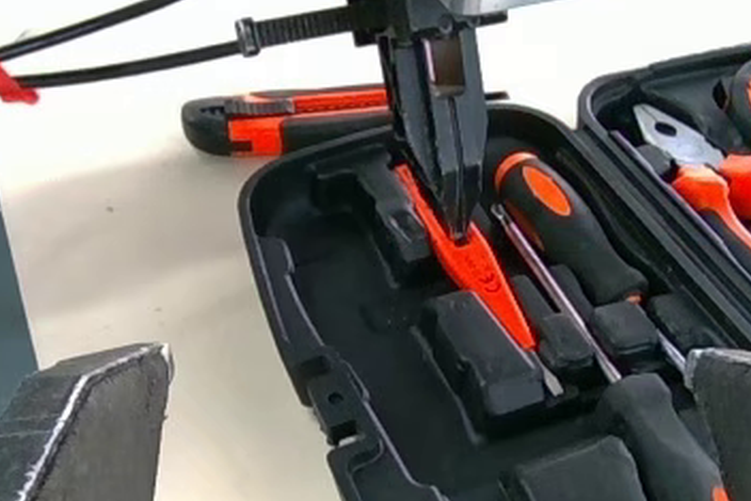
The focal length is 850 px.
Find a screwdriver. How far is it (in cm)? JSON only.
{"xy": [681, 480], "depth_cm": 23.8}
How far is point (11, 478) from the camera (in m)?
0.064
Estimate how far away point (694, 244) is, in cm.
29.1
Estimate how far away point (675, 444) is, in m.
0.244
